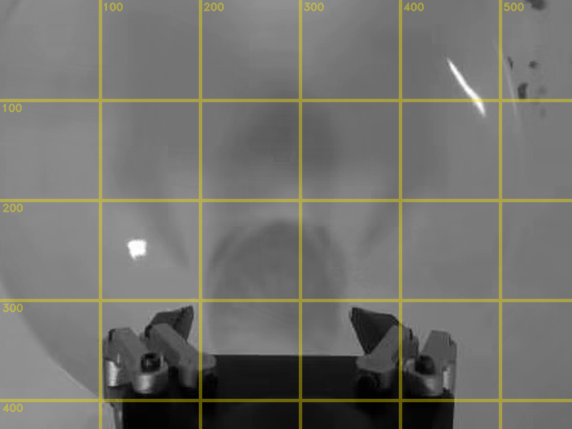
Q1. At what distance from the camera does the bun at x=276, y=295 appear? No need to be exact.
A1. ~0.27 meters

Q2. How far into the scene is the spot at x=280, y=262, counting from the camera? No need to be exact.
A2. ~0.27 meters

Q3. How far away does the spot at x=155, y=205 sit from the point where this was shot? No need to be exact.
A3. ~0.25 meters

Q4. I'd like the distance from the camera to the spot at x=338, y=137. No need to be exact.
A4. ~0.27 meters

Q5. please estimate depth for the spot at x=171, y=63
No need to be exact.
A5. ~0.24 meters

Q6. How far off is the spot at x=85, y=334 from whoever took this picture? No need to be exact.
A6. ~0.25 meters

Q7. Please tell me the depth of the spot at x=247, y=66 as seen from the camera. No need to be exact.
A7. ~0.25 meters

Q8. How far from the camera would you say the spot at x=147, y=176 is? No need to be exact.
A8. ~0.25 meters

